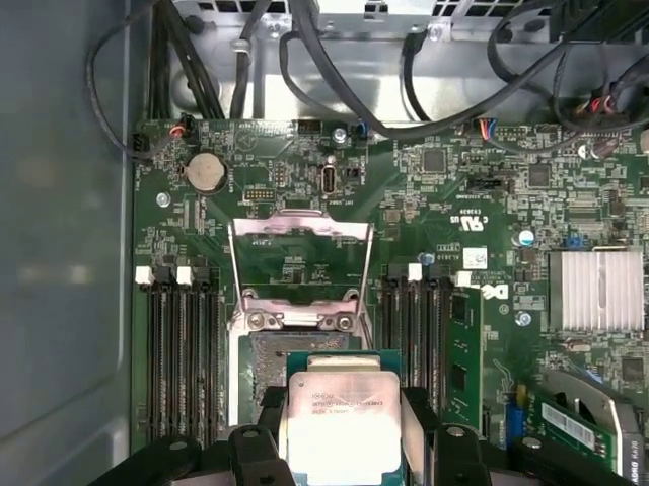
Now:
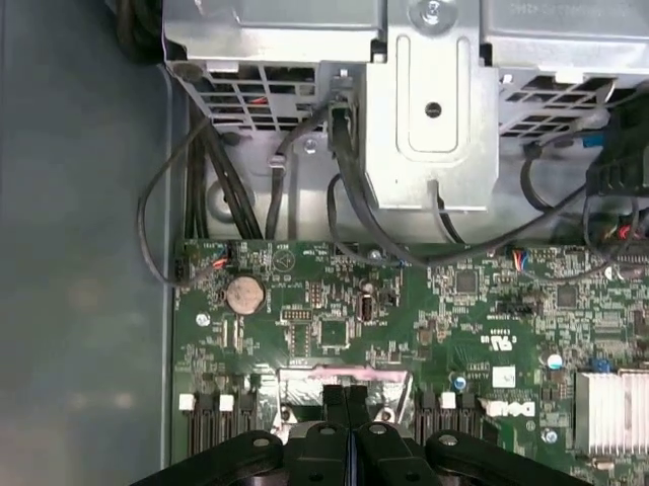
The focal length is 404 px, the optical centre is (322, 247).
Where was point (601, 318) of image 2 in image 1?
[575, 198]
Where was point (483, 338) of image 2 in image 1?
[452, 218]
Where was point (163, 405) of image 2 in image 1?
[122, 284]
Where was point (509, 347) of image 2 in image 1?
[480, 228]
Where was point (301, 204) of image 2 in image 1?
[266, 90]
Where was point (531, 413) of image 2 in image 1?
[505, 296]
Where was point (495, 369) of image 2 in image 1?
[466, 250]
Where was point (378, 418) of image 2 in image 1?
[345, 300]
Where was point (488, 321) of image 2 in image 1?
[457, 200]
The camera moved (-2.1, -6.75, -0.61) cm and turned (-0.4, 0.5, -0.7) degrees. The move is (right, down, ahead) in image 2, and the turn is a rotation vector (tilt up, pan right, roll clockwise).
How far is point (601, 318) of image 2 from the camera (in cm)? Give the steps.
In image 1: (575, 198)
Lens distortion: small
Corrected for the turn = (575, 198) rotated by (0.4, -0.5, 0.7) degrees = (571, 198)
Disparity in y = 198 - 318 = -120 px
Pixels from centre = 198 - 247 = -49 px
Depth = (focal length * move down - pixels from centre * move ahead) / disparity = (404 * (-6.75) - (-49) * (-0.61)) / (-120) = (-2727 - 29.89) / (-120) = -2756.89 / (-120) = 23.0 cm
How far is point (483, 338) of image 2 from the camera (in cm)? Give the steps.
In image 1: (452, 218)
Lens distortion: small
Corrected for the turn = (452, 218) rotated by (0.4, -0.5, 0.7) degrees = (449, 217)
Disparity in y = 217 - 338 = -121 px
Pixels from centre = 217 - 247 = -30 px
Depth = (focal length * move down - pixels from centre * move ahead) / disparity = (404 * (-6.75) - (-30) * (-0.61)) / (-121) = (-2727 - 18.3) / (-121) = -2745.3 / (-121) = 22.7 cm
